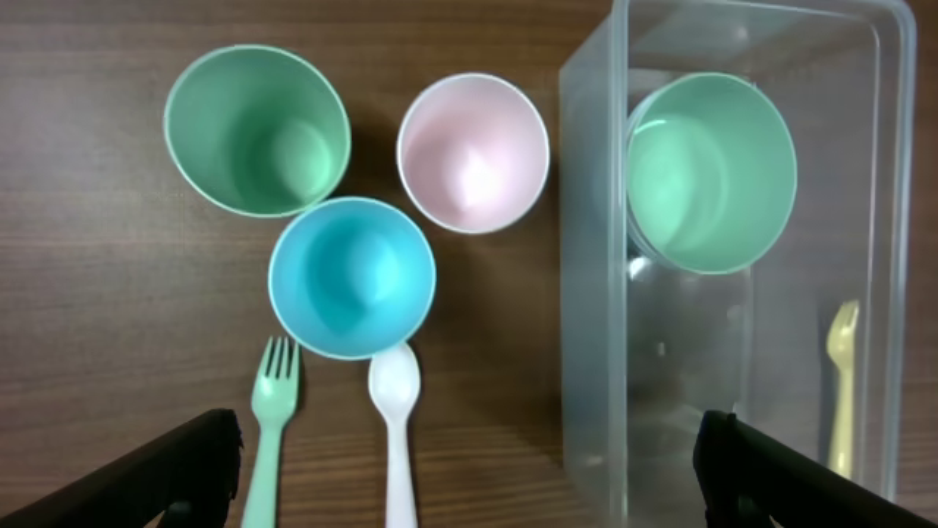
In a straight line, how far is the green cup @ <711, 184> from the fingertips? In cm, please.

30.6 centimetres

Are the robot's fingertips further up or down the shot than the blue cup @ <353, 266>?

down

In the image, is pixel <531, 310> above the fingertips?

yes

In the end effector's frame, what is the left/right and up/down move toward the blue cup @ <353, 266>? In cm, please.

left 7.3 centimetres; down 6.0 centimetres

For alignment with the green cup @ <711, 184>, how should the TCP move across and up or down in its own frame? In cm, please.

right 17.0 centimetres; down 2.3 centimetres

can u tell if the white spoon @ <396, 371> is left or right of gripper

left

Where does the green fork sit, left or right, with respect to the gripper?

left

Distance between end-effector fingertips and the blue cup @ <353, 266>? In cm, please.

21.9 centimetres

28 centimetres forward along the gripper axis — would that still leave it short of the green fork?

no

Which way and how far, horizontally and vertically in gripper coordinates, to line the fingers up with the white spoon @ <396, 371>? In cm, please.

left 4.7 centimetres; down 12.5 centimetres

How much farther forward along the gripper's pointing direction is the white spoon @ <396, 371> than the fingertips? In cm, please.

17.5 centimetres

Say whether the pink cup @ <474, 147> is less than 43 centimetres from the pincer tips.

yes

